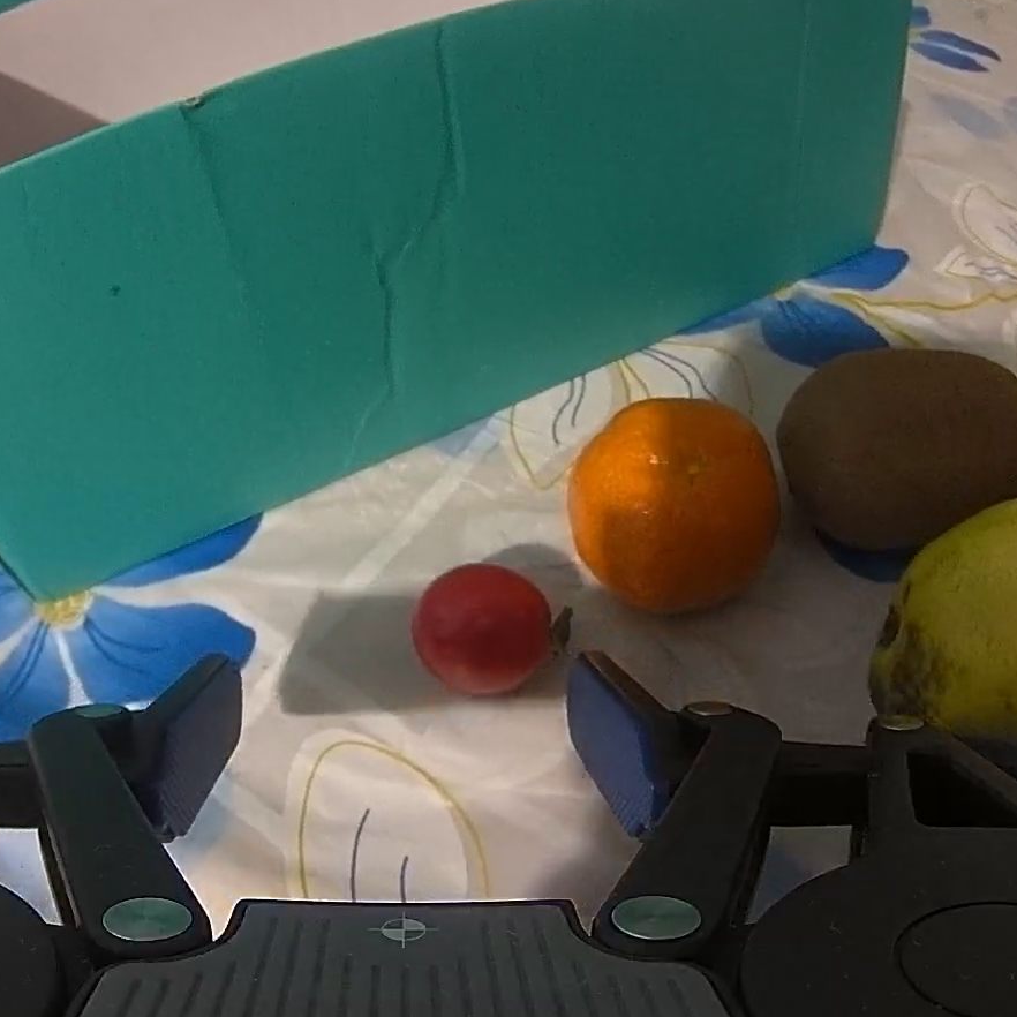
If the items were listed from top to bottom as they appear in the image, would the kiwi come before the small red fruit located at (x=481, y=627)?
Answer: yes
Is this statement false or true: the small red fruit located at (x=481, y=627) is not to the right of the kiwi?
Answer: true
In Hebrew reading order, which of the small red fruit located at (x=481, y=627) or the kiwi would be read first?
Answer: the kiwi
